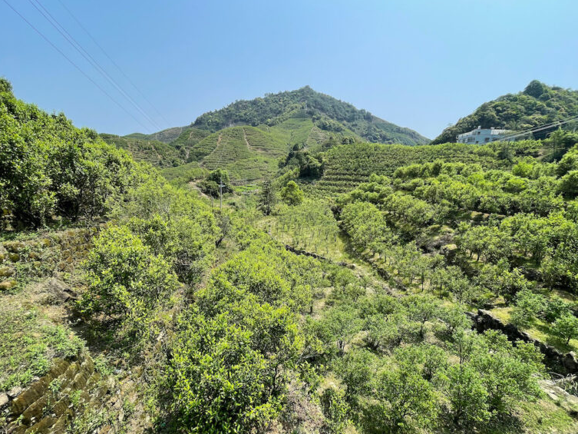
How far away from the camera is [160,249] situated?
1635 cm

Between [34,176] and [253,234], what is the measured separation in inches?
957

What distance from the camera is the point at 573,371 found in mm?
14698

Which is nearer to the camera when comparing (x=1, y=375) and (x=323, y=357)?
(x=1, y=375)

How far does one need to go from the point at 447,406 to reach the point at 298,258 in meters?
17.5

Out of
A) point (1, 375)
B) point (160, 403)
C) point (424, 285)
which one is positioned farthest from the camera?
point (424, 285)

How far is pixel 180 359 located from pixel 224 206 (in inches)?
2278

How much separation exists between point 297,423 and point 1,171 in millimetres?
21530

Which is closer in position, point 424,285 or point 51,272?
point 51,272

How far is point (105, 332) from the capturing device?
11.1m

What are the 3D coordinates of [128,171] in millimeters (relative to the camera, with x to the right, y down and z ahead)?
(-19153, -5270, 25169)

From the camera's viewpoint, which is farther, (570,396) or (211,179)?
(211,179)

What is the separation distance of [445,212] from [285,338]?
41.6 meters

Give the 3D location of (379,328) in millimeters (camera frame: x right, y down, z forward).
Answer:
(7362, 9189, 17477)

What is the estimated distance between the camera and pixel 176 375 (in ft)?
29.0

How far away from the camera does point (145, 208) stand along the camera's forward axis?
2155 cm

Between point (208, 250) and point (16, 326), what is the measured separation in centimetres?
1195

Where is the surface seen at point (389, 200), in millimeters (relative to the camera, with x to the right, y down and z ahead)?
(22629, -3405, 49251)

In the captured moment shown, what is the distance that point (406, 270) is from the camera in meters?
30.8

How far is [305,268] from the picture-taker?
89.4ft

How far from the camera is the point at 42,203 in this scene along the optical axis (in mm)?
12680

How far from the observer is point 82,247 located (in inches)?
563

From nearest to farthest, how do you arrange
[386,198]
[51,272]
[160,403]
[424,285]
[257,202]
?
[160,403] < [51,272] < [424,285] < [386,198] < [257,202]
